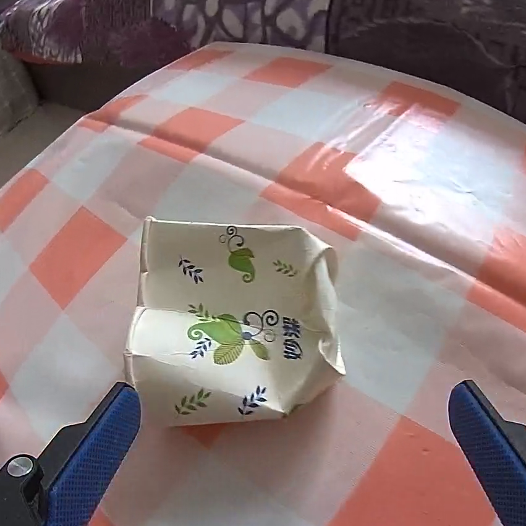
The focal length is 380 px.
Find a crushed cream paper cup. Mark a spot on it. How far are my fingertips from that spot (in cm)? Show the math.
Where the fingertips would meet: pixel (300, 386), depth ≈ 12.9 cm
Crushed cream paper cup: pixel (233, 336), depth ≈ 13.7 cm
Forward = object depth - fingertip depth = 13.7 - 12.9 = 0.8 cm
Right of the fingertips ≈ -2.4 cm
Down from the fingertips ≈ -1.6 cm
Straight-line distance = √(forward² + right² + down²) = √(0.8² + (-2.4)² + (-1.6)²) = 3.0 cm
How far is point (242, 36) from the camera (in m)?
0.365
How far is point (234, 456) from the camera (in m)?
0.138
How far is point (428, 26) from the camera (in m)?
0.255
